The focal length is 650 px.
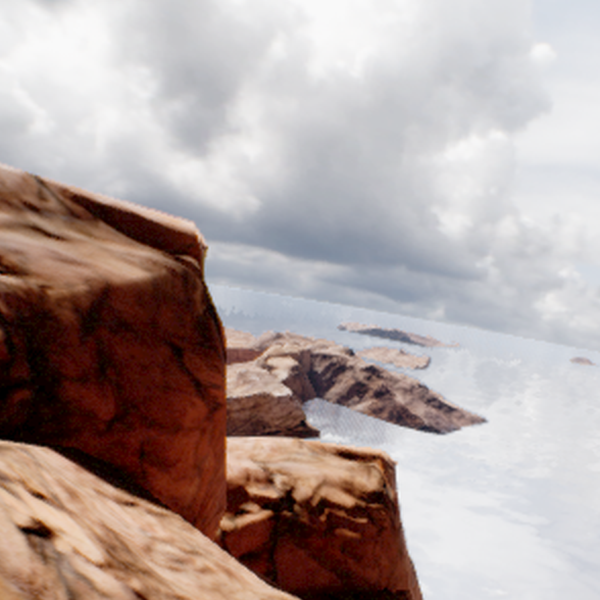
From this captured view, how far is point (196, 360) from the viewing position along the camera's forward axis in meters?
11.5

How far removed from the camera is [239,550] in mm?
21965

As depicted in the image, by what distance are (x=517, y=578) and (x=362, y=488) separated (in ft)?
144

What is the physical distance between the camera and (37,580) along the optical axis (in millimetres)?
4822

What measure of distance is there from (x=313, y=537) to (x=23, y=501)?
20.2m

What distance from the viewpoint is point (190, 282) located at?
12.8 metres

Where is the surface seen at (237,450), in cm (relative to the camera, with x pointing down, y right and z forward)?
(672, -267, 2817)

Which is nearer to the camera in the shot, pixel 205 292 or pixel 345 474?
pixel 205 292

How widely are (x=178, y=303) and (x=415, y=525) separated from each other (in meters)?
68.3

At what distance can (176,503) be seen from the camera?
10652 mm

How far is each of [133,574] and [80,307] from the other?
16.1 feet

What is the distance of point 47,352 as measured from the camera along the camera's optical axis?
8885mm

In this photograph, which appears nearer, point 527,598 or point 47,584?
point 47,584

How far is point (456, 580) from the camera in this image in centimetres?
5935

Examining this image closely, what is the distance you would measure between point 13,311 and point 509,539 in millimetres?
74914

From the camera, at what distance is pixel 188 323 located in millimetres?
12020

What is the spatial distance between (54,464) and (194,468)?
3.68m

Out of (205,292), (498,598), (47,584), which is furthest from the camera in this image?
(498,598)

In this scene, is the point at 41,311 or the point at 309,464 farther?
the point at 309,464

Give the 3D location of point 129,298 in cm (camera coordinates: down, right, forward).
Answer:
(13, -266, 1102)

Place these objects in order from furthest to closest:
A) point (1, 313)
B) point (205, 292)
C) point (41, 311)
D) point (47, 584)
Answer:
1. point (205, 292)
2. point (41, 311)
3. point (1, 313)
4. point (47, 584)

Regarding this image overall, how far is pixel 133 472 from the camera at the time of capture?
9785 millimetres

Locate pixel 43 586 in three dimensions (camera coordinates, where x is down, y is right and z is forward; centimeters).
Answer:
(218, -192, 481)
